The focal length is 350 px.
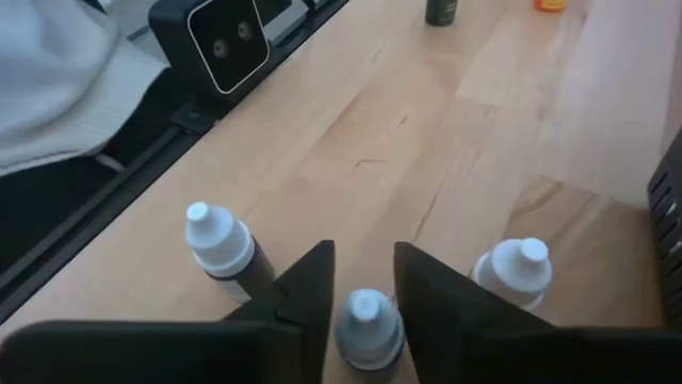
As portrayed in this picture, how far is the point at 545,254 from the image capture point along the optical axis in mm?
79

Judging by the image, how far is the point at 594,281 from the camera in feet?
0.39

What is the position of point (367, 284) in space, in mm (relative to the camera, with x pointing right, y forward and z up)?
(11, 126, -33)

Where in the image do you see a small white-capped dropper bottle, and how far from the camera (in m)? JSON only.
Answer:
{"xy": [364, 321], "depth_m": 0.081}

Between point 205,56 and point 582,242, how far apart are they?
177mm

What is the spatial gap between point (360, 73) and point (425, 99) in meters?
0.04

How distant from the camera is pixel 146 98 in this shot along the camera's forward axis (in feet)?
1.60

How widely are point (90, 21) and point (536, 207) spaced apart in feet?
1.84

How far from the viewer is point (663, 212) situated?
0.391 feet

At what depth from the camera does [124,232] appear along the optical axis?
0.488ft

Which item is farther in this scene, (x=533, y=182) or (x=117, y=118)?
(x=117, y=118)

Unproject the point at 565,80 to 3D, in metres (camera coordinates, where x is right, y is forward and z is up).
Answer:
(0.119, 0.179, 0.060)

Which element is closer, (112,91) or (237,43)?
(237,43)

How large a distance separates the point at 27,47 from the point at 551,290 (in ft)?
1.77

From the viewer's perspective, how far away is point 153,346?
0.03 metres

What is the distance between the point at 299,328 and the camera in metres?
0.06

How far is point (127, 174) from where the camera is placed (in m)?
0.17

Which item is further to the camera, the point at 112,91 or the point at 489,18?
the point at 112,91
